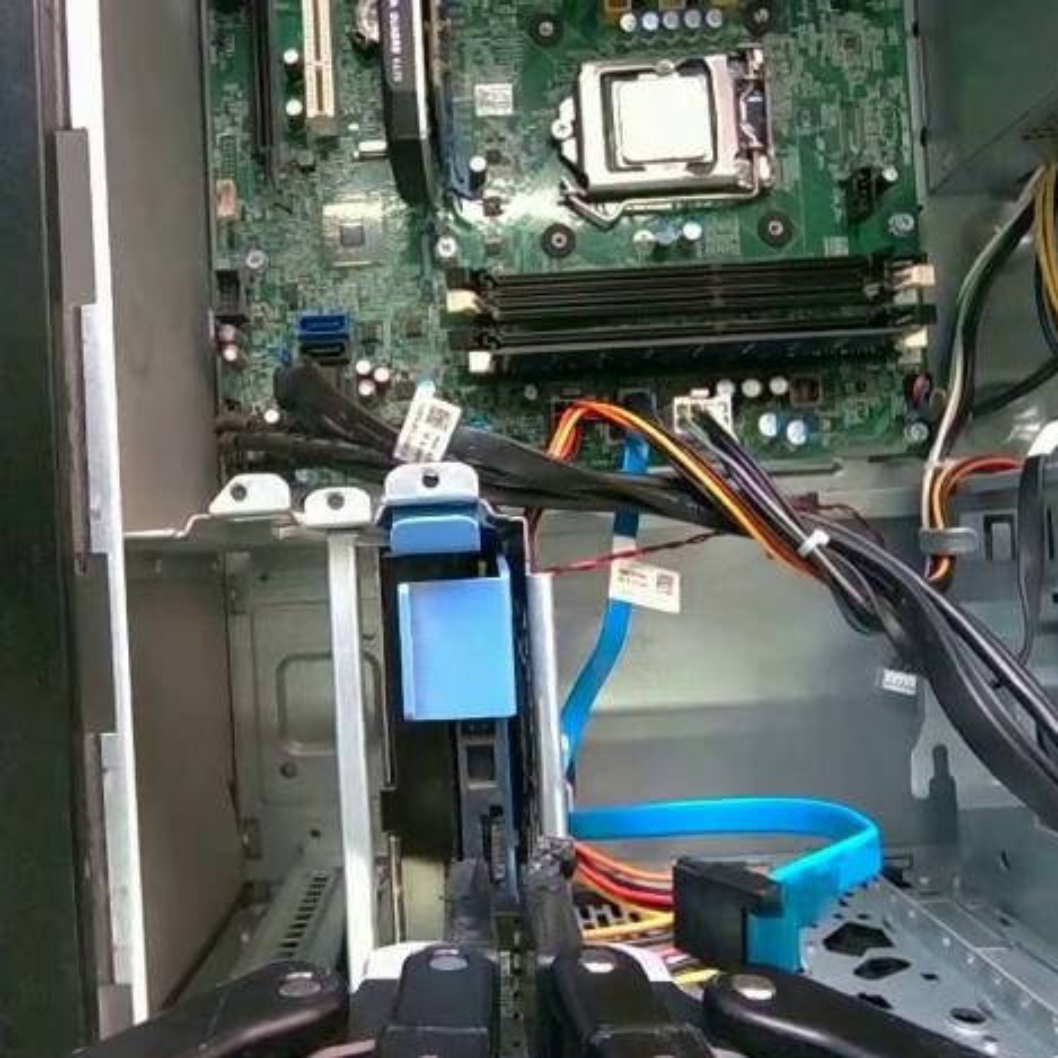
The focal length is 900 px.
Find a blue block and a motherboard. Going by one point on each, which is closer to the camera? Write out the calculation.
Blue block: at (459, 653), depth ≈ 16.7 cm
Motherboard: at (519, 208), depth ≈ 30.8 cm
Comparison: 16.7 < 30.8
Closer to the camera: blue block
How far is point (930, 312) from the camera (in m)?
0.289
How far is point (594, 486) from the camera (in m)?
0.246
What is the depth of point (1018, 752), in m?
0.198
